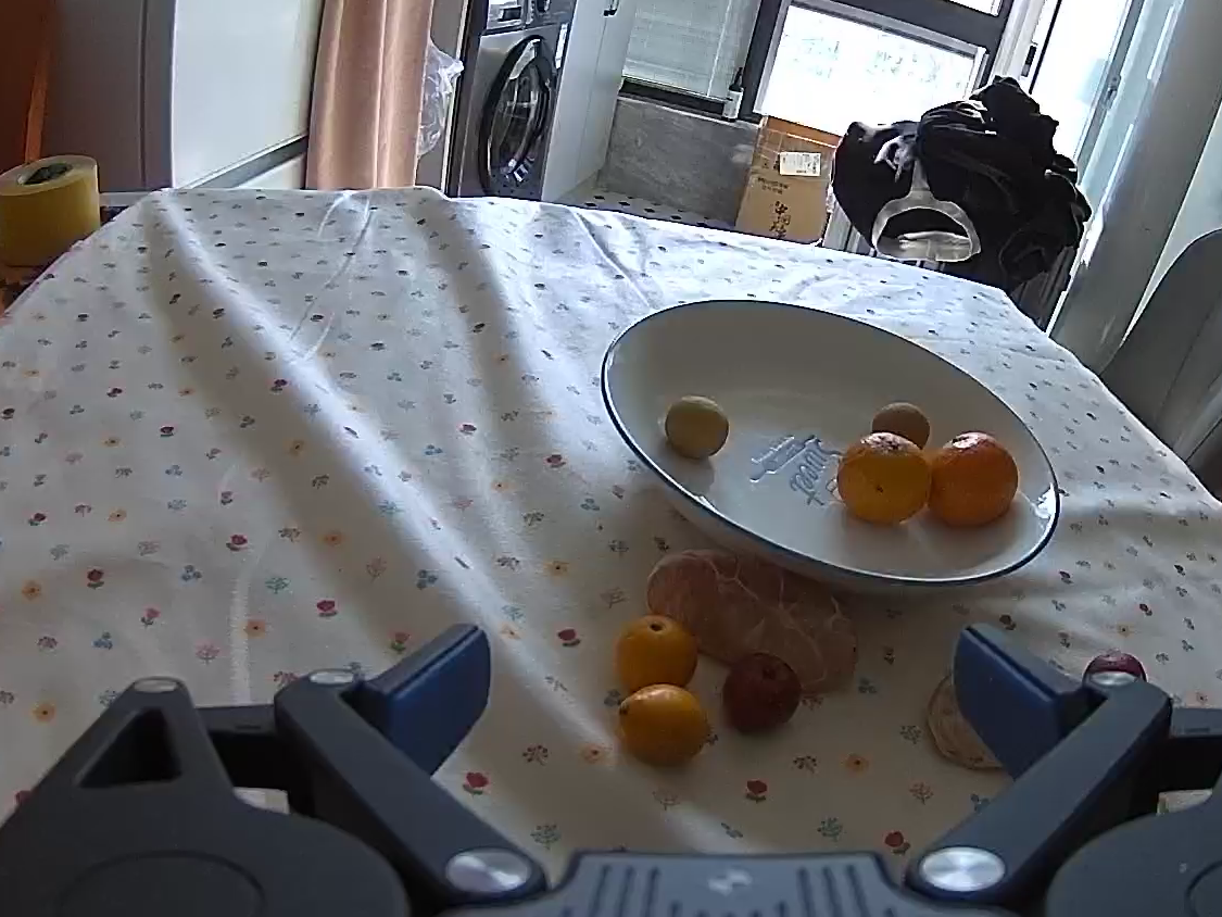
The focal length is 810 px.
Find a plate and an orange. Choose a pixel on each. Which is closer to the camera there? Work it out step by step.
Plate: at (797, 381), depth ≈ 41.7 cm
Orange: at (882, 475), depth ≈ 33.5 cm
Comparison: 33.5 < 41.7
Closer to the camera: orange
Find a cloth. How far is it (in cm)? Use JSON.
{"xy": [260, 440], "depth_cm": 29.5}
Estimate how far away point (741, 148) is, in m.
2.78
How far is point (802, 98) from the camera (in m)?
2.81
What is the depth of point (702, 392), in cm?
38.8
